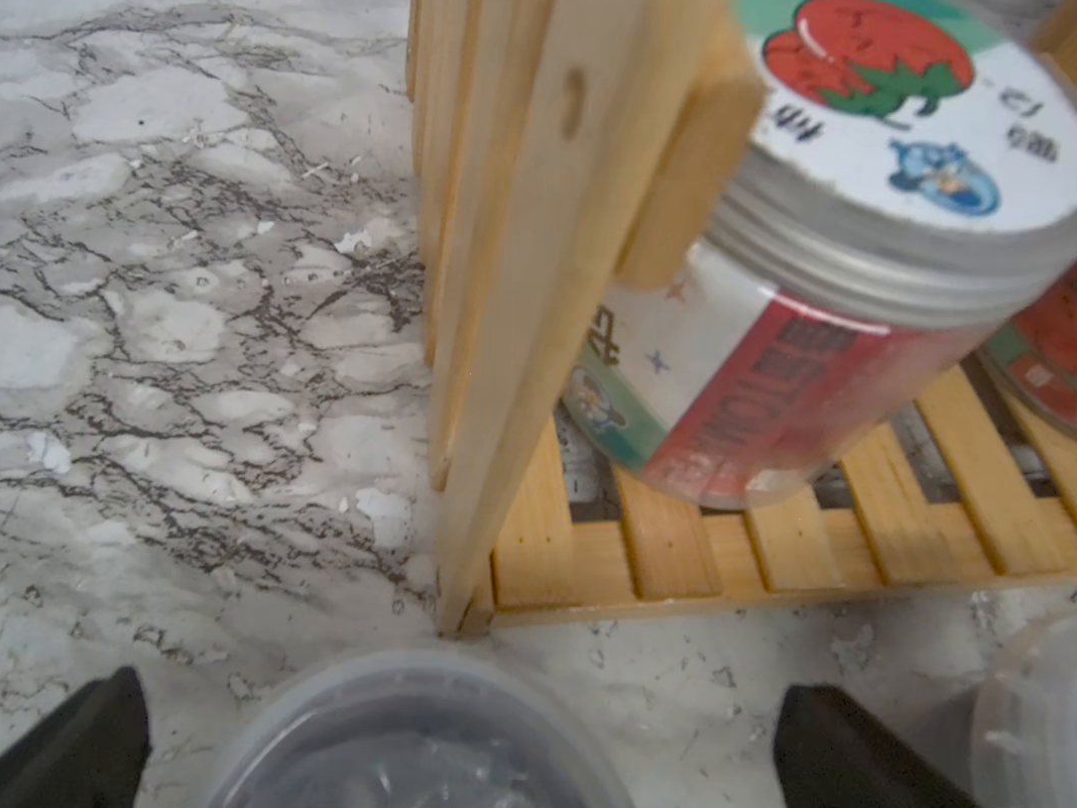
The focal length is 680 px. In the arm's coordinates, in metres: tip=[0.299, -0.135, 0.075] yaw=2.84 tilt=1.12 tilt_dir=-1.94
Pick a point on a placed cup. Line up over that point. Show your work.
Placed cup: at (402, 792)
Going straight down, the gripper lands at: (451, 723)
Error right in the picture ≈ -0.007 m
Error up in the picture ≈ -0.007 m
Picture right, in the arm's axes = (cos(yaw), sin(yaw)) = (cos(2.84), sin(2.84)) = (-0.955, 0.297)
Picture up, in the arm's axes = (-sin(yaw), cos(yaw)) = (-0.297, -0.955)
Move = error right × picture right + error up × picture up = -0.007 × (-0.955, 0.297) + (-0.007) × (-0.297, -0.955) = (0.009, 0.005) m
Goal = tip + move = (0.299, -0.135) + (0.009, 0.005) = (0.308, -0.130) m
Distance to move = √(0.009² + 0.005²) = 0.010 m
Lined up before moving (within 0.02 m)? 0.010 < 0.02, so yes
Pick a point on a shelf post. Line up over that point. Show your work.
Shelf post: at (581, 133)
Going straight down, the gripper lands at: (451, 723)
Error right in the picture ≈ 0.001 m
Error up in the picture ≈ 0.027 m
Picture right, in the arm's axes = (cos(yaw), sin(yaw)) = (cos(2.84), sin(2.84)) = (-0.955, 0.297)
Picture up, in the arm's axes = (-sin(yaw), cos(yaw)) = (-0.297, -0.955)
Move = error right × picture right + error up × picture up = 0.001 × (-0.955, 0.297) + 0.027 × (-0.297, -0.955) = (-0.009, -0.025) m
Goal = tip + move = (0.299, -0.135) + (-0.009, -0.025) = (0.290, -0.160) m
Distance to move = √((-0.009)² + (-0.025)²) = 0.027 m
Lined up before moving (within 0.02 m)? 0.027 ≥ 0.02, so no
